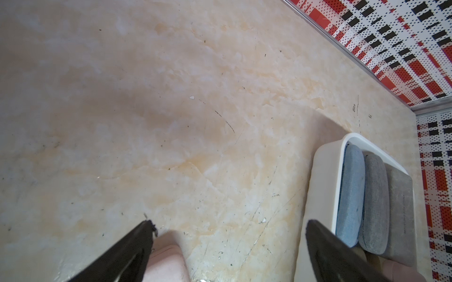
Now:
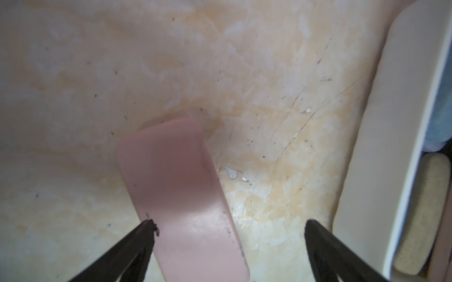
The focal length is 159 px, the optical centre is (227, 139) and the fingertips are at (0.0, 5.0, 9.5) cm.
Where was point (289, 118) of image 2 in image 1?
[250, 228]
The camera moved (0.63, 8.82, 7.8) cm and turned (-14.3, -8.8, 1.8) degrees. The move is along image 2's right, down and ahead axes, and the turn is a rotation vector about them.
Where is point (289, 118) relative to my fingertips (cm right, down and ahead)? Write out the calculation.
In image 1: (250, 228)
Lens distortion: small, but non-square pixels can throw off triangulation
Depth ≈ 18.4 cm
Right of the camera = (x - centre x) · depth / focal length = (289 - 227) · 18.4 / 159 = 7.2 cm
Down from the camera = (y - centre y) · depth / focal length = (118 - 139) · 18.4 / 159 = -2.4 cm
From the fingertips = (right, down, depth) - fingertips = (7.2, -2.4, 18.4) - (0.0, 5.0, 9.5) = (7.2, -7.4, 8.9) cm
Would closing now pinch that exact spot? no
